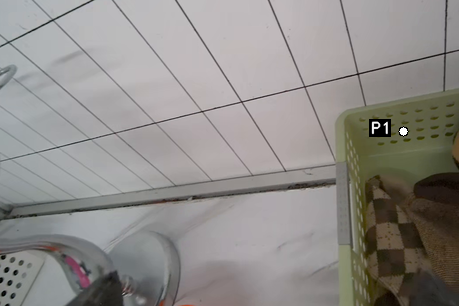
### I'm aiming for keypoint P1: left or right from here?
Right.

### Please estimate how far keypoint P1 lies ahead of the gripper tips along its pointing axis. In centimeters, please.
About 24.6 cm.

